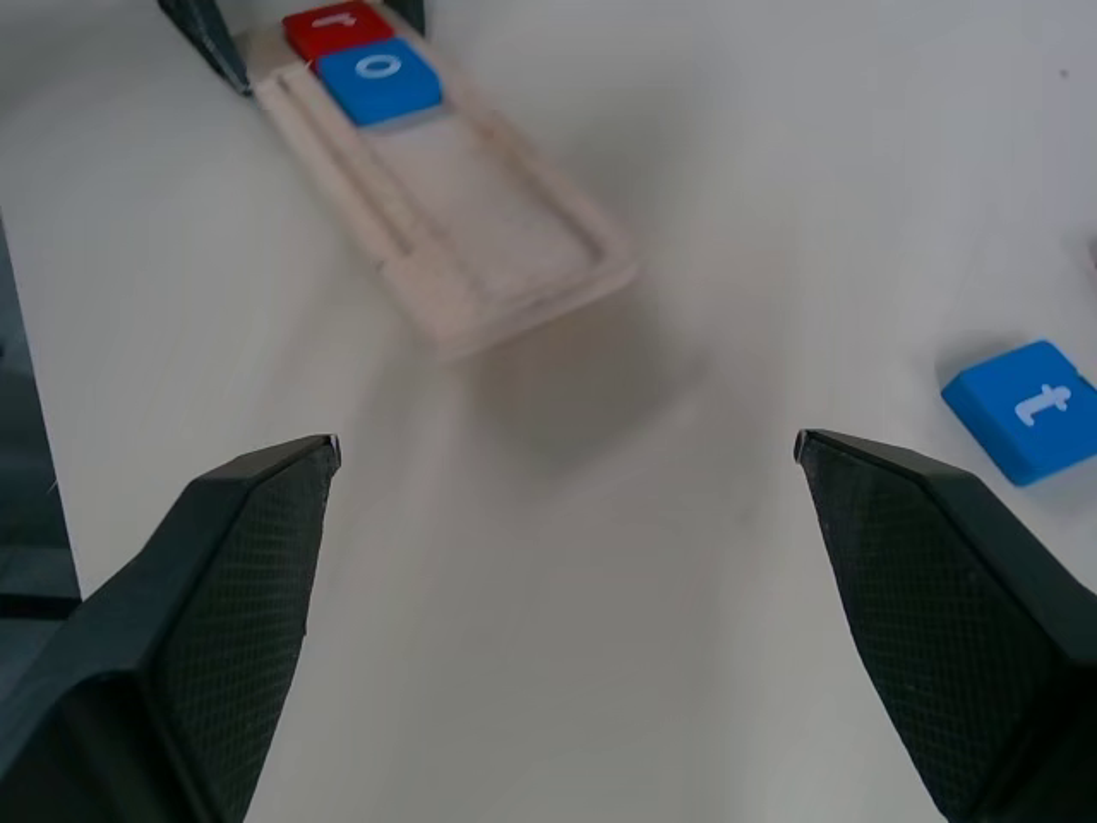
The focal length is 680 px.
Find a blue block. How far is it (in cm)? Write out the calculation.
Pixel: (379, 81)
Endpoints: (333, 94), (428, 66)
Span in the image = √((428 − 333)² + (94 − 66)²) = 99 px
Actual span ≈ 3.4 cm
Depth = focal length × actual span / span in the image = 680 × 3.4 / 99 = 23.4 cm
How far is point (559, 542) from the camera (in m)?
0.156
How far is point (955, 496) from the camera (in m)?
0.071
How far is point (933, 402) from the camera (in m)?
0.174
